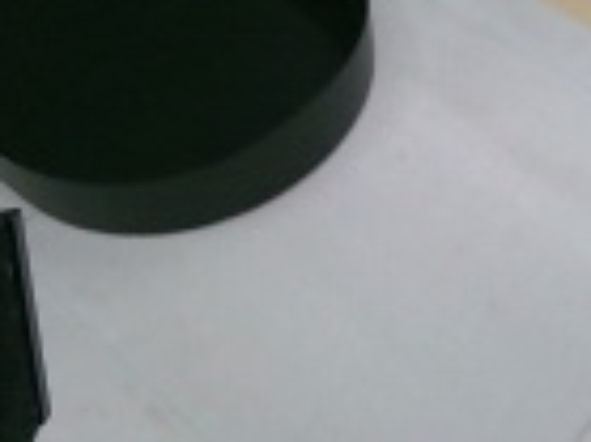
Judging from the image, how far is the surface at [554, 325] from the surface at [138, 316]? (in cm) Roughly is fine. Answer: 13 cm
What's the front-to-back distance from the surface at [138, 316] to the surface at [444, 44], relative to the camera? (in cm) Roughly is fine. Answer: 5 cm
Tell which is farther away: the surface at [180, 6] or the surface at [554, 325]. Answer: The surface at [180, 6]
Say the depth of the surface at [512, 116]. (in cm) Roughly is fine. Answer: 32 cm
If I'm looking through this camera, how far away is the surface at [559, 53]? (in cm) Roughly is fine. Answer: 34 cm
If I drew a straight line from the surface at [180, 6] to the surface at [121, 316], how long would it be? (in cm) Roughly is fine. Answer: 14 cm
